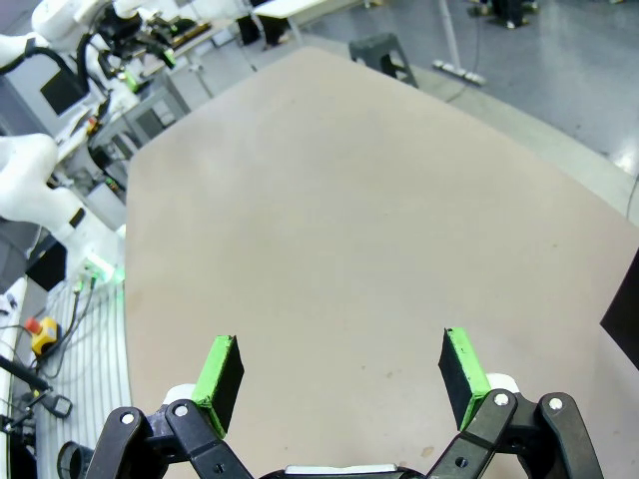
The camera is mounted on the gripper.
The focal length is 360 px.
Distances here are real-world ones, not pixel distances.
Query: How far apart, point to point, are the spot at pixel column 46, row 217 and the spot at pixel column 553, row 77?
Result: I get 2.715 m.
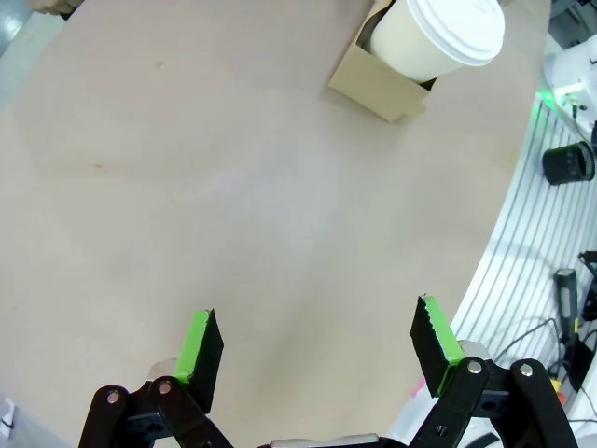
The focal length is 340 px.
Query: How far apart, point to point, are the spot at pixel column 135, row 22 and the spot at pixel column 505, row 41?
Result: I get 0.535 m.
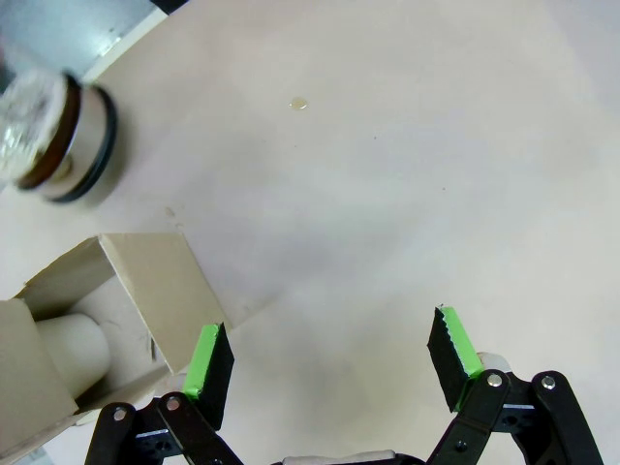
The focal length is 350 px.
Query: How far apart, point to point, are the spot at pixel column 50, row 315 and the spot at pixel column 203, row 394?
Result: I get 0.230 m.
